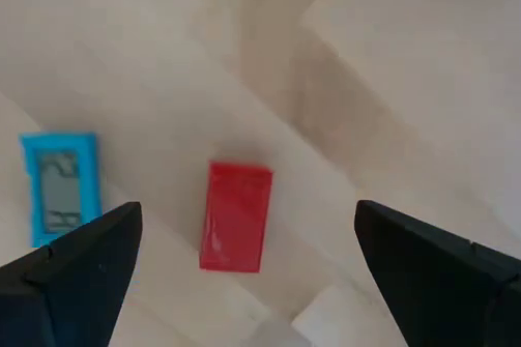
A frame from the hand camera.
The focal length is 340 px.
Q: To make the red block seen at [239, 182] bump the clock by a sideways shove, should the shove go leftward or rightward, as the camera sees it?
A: leftward
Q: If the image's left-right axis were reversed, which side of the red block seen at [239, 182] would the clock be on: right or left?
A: right
